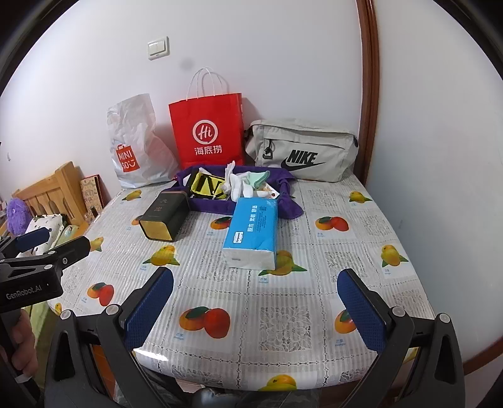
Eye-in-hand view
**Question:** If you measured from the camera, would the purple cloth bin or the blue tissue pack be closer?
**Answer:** Pretty sure it's the blue tissue pack.

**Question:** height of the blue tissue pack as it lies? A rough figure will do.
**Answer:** It's 6 cm tall.

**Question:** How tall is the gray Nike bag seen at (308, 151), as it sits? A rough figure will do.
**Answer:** It stands 17 cm high.

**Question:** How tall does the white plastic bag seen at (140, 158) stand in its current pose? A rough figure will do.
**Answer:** It's 31 cm tall.

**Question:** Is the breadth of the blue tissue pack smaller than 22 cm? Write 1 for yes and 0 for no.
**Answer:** 1

